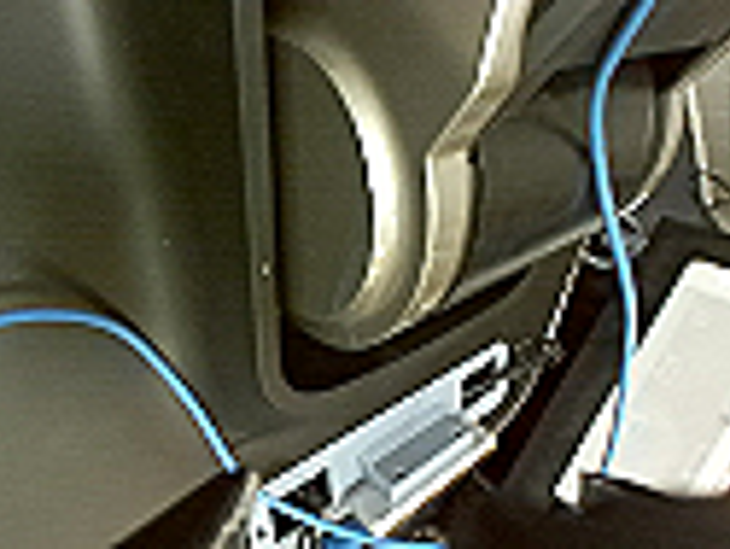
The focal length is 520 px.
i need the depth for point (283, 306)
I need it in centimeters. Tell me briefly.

Estimated at 20.2 cm.

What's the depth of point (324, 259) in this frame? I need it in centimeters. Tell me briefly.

I'd estimate 17.6 cm.

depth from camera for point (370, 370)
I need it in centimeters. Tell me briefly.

25.5 cm.

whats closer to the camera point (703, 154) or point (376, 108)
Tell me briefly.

Pretty sure it's point (376, 108).

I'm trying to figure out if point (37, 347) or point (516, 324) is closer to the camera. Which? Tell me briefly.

point (37, 347)

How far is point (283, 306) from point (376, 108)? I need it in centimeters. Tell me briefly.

8.9 cm

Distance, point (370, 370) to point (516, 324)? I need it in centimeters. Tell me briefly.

17.4 cm or so.

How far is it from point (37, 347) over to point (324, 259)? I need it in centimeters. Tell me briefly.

Close to 10.2 cm.

